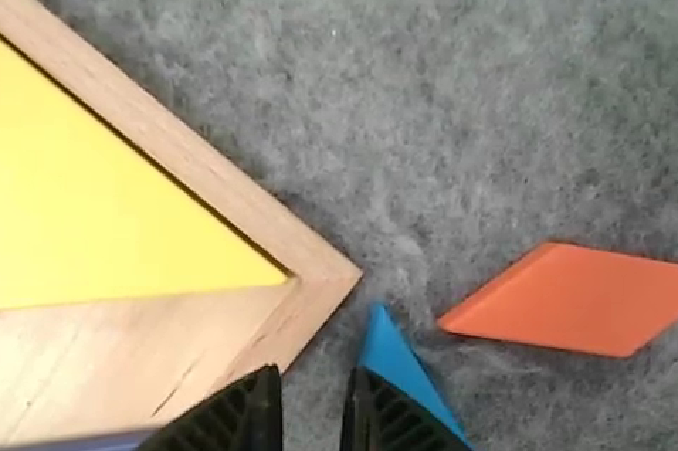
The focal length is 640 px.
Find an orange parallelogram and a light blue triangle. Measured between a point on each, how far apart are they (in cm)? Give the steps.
Orange parallelogram: at (582, 299), depth: about 15.4 cm
Light blue triangle: at (407, 370), depth: about 15.2 cm
Gap in the image plane: about 4.5 cm
Depth gap = 15.4 - 15.2 = 0.2 cm
Total distance = sqrt(gap in the image plane^2 + depth gap^2) = sqrt(4.5^2 + 0.2^2) = 4.5 cm
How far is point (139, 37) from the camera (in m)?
0.145
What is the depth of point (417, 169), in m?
0.156
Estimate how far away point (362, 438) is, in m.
0.123
